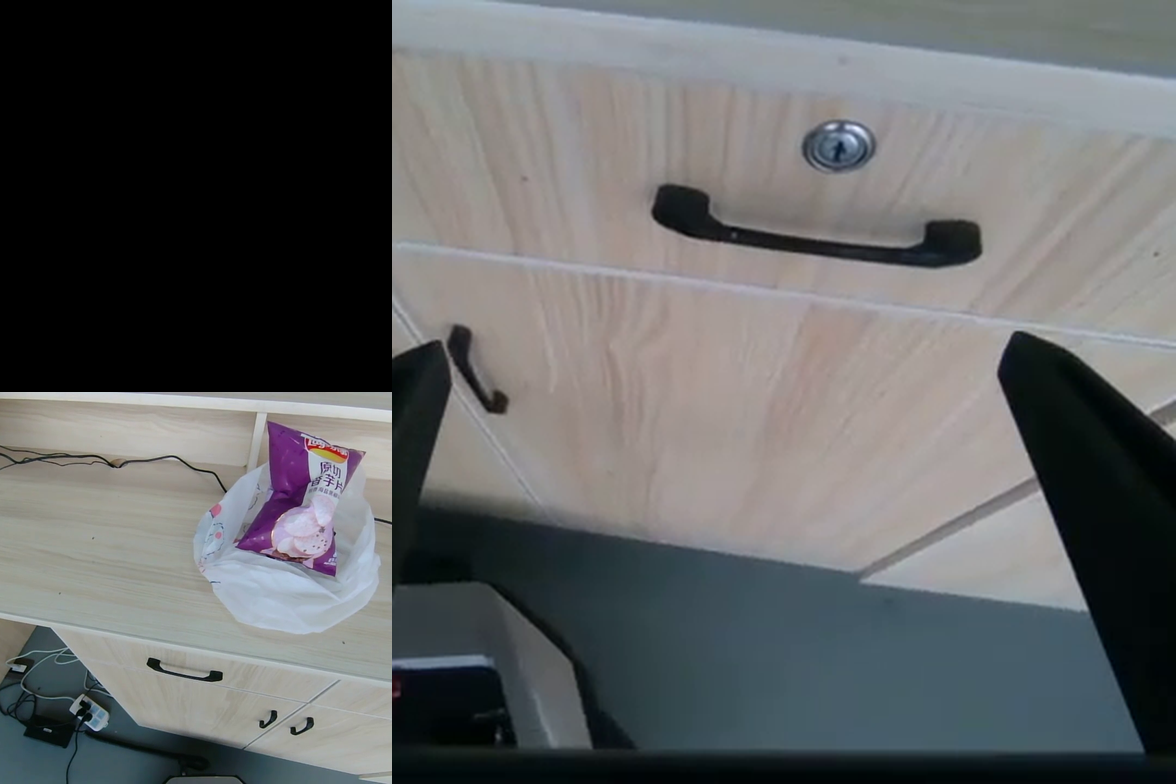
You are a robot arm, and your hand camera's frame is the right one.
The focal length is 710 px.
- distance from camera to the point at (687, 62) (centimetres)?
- The camera is 21.9 centimetres from the point at (687, 62).
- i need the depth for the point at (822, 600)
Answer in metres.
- Looks like 1.072 metres.
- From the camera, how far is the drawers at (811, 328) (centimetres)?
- 37.2 centimetres from the camera.
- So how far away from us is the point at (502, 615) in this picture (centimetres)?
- It's 85.2 centimetres away.
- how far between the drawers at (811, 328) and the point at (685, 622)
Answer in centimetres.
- Just about 74.8 centimetres.
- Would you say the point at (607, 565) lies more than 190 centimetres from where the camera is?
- nope
